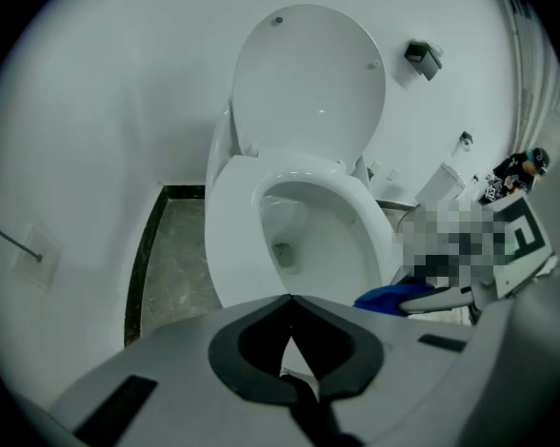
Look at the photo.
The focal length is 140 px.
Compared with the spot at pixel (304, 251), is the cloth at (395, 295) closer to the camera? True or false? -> True.
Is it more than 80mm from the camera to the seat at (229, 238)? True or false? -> True.
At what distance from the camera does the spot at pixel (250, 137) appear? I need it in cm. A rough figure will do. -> 30
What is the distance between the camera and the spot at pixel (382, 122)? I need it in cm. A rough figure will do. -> 56
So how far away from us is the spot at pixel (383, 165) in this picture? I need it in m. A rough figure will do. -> 0.79
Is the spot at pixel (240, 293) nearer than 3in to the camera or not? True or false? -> False.
